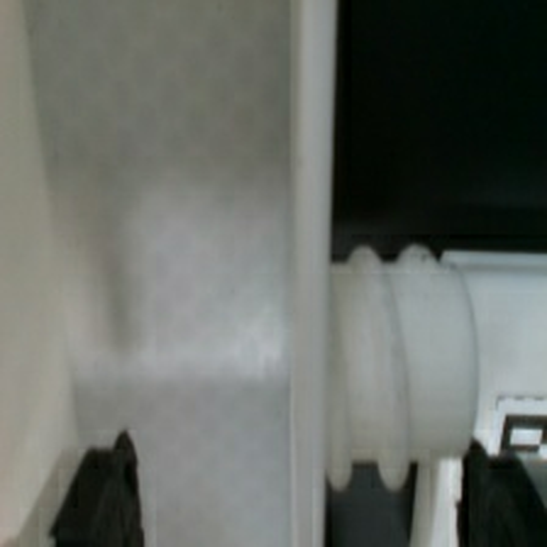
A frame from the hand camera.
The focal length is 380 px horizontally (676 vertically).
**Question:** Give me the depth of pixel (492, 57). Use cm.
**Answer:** 8.7 cm

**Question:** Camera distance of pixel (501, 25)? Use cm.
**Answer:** 8.6 cm

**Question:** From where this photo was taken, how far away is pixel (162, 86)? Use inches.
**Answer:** 3.4 in

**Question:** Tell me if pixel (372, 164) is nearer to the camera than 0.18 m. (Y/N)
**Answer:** Y

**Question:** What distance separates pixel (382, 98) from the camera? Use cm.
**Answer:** 8.9 cm

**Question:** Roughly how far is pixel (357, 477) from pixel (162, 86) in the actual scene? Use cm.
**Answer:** 7.8 cm

